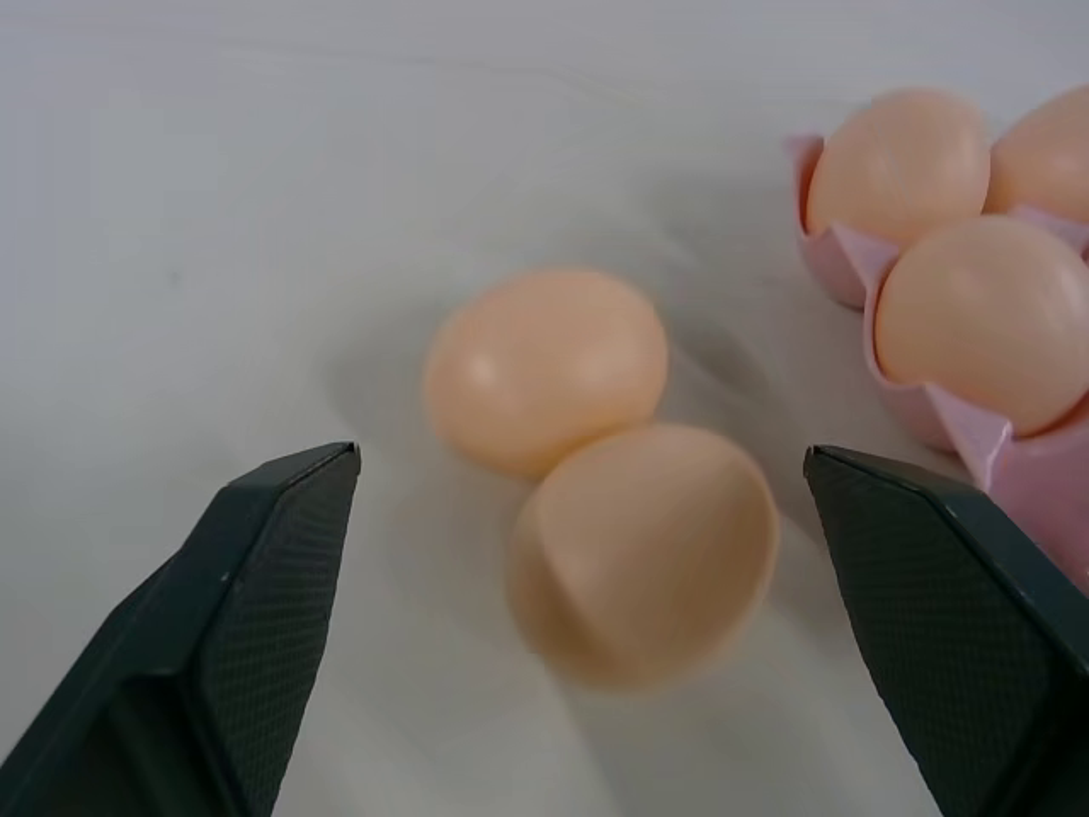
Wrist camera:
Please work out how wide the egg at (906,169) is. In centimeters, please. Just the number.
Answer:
4.0
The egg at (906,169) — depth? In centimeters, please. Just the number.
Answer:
15.5
